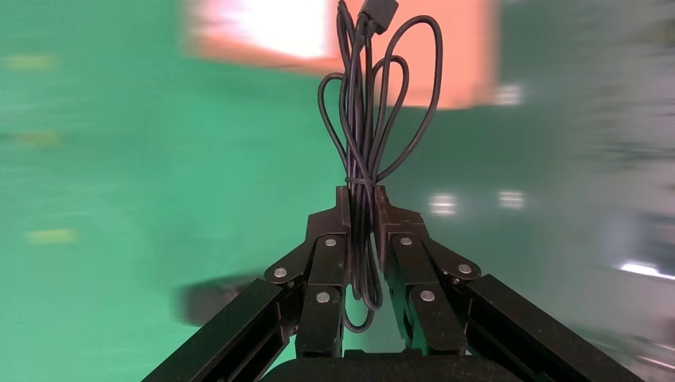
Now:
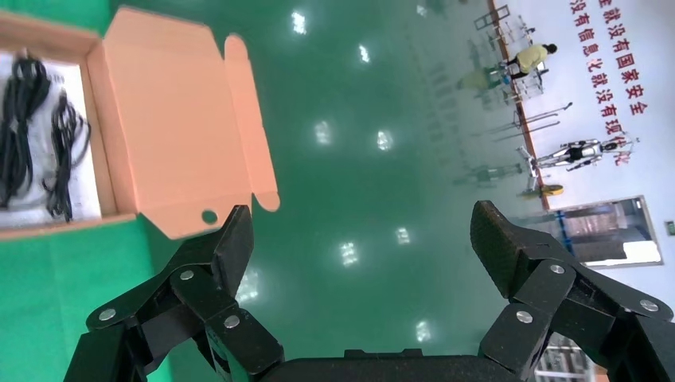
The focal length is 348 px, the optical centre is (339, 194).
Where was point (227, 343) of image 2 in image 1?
on the gripper
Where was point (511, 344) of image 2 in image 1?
on the gripper
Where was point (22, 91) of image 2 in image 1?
out of view
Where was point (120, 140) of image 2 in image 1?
out of view
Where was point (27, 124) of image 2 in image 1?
out of view
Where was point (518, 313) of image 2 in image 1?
on the gripper
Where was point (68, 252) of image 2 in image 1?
[290, 85]
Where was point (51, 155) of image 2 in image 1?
out of view
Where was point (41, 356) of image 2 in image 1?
[259, 178]
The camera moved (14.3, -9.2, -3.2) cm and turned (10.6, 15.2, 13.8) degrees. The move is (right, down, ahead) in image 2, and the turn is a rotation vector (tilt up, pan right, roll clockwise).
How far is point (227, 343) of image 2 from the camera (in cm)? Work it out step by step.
Match in image 1: it moves with the camera, so can't triangulate
Depth: about 7.6 cm
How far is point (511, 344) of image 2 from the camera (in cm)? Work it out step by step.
Match in image 1: it moves with the camera, so can't triangulate
Depth: about 7.2 cm
